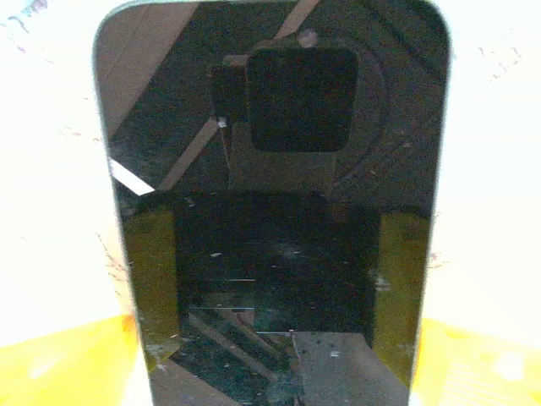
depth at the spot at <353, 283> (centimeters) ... 8.3
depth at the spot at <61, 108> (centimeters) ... 7.7
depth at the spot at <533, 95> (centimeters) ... 7.6
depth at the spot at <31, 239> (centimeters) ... 8.6
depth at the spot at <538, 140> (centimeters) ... 7.9
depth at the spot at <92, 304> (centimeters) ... 9.1
